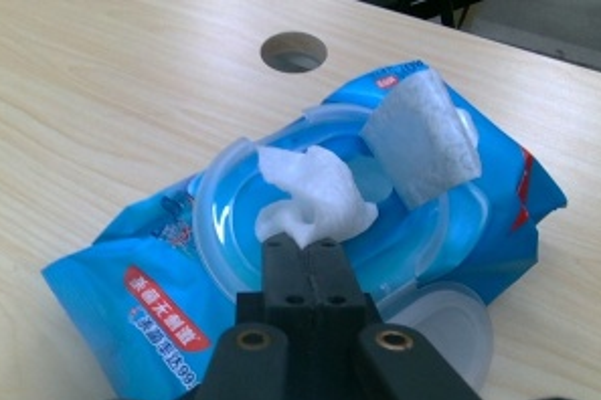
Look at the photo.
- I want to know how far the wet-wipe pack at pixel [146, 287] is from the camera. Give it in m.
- 0.186 metres
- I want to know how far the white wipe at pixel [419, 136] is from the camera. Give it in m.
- 0.143 metres
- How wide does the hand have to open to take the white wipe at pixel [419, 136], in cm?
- 3.3 centimetres
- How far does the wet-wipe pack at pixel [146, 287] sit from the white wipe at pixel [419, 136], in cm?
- 12.1 centimetres
